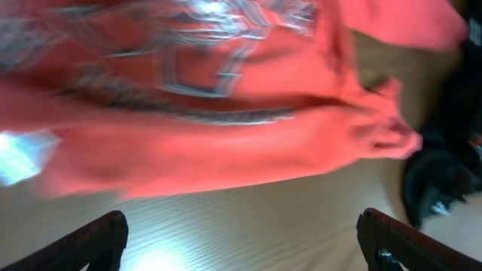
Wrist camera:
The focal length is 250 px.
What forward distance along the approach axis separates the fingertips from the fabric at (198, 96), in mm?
Approx. 144 mm.
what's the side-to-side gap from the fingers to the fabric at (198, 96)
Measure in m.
0.040 m to the left.
